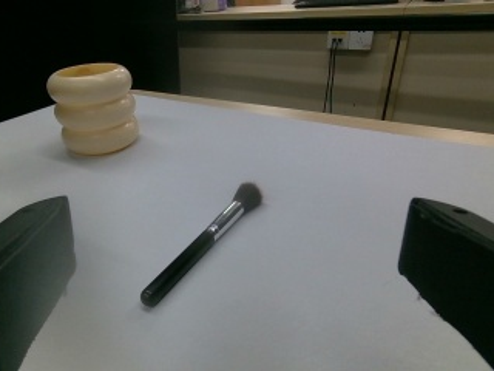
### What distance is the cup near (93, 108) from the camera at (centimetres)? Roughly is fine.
40

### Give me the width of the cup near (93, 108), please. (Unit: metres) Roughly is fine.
0.10

